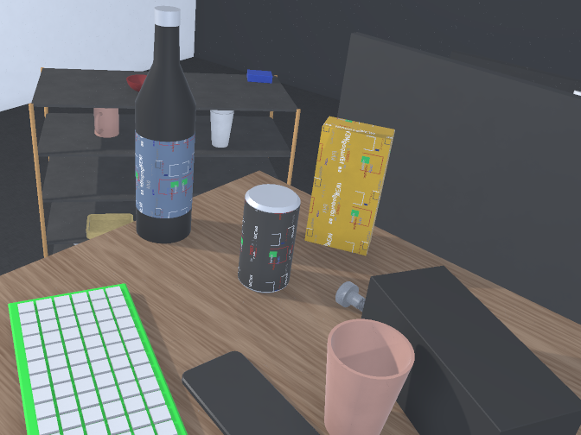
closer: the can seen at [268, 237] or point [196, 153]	The can seen at [268, 237]
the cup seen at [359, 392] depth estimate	52.7 cm
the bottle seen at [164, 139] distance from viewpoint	75.0 cm
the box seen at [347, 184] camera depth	81.6 cm
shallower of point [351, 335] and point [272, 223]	Point [351, 335]
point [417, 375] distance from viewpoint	59.0 cm
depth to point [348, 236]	85.2 cm
